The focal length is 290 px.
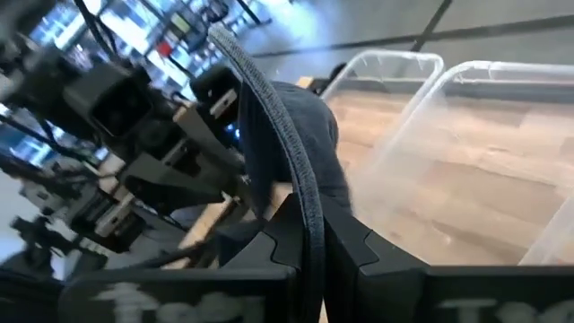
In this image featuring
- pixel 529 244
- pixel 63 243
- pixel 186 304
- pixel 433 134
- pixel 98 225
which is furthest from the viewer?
pixel 63 243

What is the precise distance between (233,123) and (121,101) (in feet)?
0.322

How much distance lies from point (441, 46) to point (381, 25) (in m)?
0.708

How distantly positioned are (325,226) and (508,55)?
194.5 cm

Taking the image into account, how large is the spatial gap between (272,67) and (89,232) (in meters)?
3.427

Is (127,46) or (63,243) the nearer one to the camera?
(63,243)

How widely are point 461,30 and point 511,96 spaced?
68.27 inches

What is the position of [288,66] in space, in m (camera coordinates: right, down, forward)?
(0.033, -1.040, 3.192)

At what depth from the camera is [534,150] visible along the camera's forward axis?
398 mm

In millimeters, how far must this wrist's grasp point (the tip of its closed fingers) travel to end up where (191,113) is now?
172

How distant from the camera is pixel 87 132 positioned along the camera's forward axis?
26.6 centimetres

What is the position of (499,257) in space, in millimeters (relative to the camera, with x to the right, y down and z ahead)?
(266, 120, 359)

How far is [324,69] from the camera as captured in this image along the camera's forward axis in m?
2.646

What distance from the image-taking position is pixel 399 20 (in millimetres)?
2297

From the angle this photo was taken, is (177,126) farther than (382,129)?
No

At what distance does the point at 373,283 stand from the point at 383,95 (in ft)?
2.182

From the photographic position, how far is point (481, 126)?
1.534ft

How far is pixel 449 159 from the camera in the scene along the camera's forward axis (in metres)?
0.472

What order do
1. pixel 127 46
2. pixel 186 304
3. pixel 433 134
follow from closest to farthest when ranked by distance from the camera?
pixel 186 304 < pixel 433 134 < pixel 127 46

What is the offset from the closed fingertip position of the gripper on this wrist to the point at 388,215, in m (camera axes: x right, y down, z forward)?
(0.163, 0.072, 0.378)

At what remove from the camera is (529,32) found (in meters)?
1.514

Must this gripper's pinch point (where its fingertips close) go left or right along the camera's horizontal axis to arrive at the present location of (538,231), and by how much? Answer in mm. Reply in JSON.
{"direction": "right", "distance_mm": 296}

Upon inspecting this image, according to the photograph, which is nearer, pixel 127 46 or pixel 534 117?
pixel 534 117

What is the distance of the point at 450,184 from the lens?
449 mm

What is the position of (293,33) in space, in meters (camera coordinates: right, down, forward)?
(0.101, -1.532, 3.477)

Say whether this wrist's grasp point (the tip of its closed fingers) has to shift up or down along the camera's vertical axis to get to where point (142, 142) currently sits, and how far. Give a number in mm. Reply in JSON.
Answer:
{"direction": "up", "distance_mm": 35}

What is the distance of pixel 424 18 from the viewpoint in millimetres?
2110
